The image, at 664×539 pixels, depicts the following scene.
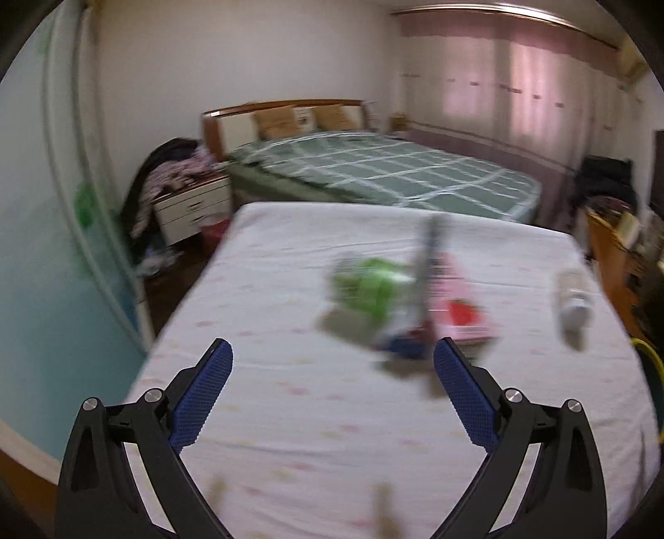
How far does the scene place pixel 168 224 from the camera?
1.563m

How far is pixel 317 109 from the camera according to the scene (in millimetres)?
2261

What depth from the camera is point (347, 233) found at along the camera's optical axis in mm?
357

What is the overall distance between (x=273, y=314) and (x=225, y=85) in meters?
2.376

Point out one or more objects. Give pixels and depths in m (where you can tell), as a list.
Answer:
- white nightstand (191, 207): 1.633 m
- white bottle (575, 299)
- green checked cover (374, 173): 1.311 m
- crumpled green wrapper (369, 285): 0.211 m
- white dotted cloth (332, 414): 0.166 m
- pink carton (460, 307): 0.191 m

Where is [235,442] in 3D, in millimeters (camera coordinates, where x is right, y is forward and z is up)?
(-68, 145, -121)

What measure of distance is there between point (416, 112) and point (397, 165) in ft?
6.805

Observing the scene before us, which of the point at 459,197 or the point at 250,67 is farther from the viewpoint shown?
the point at 250,67

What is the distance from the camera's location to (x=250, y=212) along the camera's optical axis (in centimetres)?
39.9

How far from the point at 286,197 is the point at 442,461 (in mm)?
1308

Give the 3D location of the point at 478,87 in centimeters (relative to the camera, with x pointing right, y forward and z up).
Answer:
(174.9, 202.0, 219.5)

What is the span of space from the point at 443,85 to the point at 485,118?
0.690 metres

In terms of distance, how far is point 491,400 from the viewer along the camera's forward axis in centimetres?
6.2

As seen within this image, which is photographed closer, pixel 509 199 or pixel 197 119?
pixel 509 199

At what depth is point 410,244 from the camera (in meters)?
0.336

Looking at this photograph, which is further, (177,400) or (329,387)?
(329,387)

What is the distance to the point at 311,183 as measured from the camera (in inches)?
48.02

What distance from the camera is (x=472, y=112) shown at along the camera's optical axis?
2.258 m
